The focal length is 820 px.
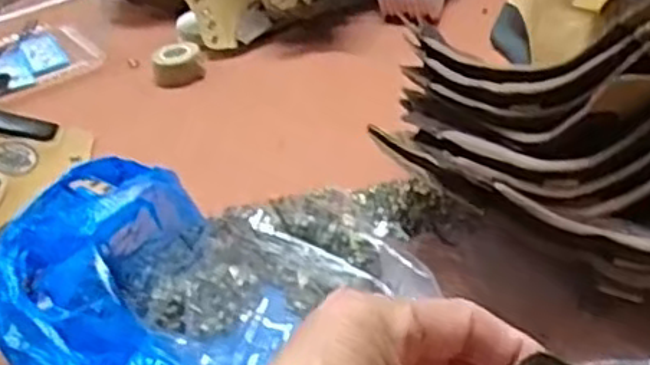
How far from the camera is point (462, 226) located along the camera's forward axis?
55.0 cm

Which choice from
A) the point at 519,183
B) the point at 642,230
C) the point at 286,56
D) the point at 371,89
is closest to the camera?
the point at 642,230

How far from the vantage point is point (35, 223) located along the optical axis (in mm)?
497

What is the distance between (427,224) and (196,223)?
15.8cm

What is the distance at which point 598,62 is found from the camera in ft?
1.551

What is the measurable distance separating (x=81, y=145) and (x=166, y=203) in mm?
185

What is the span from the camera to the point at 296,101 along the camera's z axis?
2.424ft

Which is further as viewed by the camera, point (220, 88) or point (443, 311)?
point (220, 88)

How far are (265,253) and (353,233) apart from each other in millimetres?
59

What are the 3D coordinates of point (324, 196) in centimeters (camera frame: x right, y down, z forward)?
(-0.1, 0.9, 58.5)

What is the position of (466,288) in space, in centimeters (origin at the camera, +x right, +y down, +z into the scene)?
(8.4, 6.2, 49.5)

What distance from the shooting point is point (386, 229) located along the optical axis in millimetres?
557

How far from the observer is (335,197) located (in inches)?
23.15

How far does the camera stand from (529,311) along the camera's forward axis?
0.480m

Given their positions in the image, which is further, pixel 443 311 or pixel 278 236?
pixel 278 236

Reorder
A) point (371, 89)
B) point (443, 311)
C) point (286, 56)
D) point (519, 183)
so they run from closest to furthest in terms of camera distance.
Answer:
point (443, 311), point (519, 183), point (371, 89), point (286, 56)

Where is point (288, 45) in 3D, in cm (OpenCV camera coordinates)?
(-3.7, -13.8, 81.6)

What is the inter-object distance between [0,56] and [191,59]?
0.248 metres

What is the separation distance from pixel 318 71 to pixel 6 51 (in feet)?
1.268

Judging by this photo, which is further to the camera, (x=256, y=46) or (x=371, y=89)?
(x=256, y=46)

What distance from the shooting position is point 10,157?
695mm

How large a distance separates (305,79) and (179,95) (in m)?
0.126

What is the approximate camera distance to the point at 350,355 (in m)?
0.228
